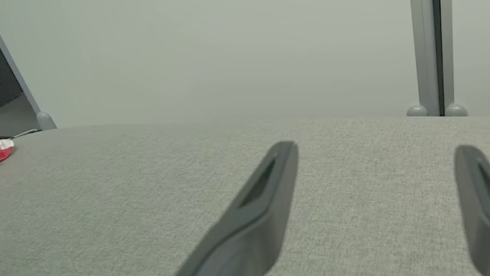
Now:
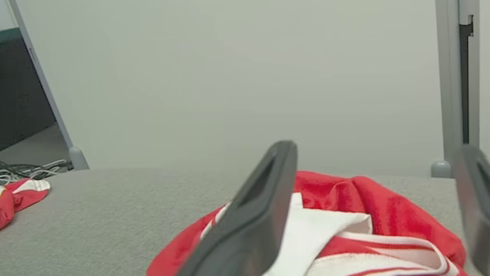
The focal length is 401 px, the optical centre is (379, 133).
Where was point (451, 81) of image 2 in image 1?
[424, 22]
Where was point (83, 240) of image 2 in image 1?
[49, 191]
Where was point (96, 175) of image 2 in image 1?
[61, 133]
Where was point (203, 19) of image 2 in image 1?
out of view
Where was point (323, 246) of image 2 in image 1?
hidden
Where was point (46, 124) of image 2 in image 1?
[13, 95]
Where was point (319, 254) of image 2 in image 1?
hidden
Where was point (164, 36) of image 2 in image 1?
out of view
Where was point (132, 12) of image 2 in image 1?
out of view
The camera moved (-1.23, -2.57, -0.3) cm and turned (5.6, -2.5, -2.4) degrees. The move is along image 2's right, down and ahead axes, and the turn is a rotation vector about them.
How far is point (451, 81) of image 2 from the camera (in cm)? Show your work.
In image 1: (424, 22)
Lens distortion: small
Without the rotation = (424, 22) rotated by (-5.6, 2.5, 2.4) degrees = (444, 65)
Disparity in y = 65 - 81 = -16 px
Pixels from centre = 65 - 133 = -68 px
Depth = (focal length * move down - pixels from centre * move ahead) / disparity = (401 * (-2.57) - (-68) * (-0.3)) / (-16) = (-1030.57 - 20.4) / (-16) = -1050.97 / (-16) = 65.7 cm
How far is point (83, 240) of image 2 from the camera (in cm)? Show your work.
In image 1: (49, 191)
Lens distortion: too large to triangulate
Estimated depth ~ 38.9 cm
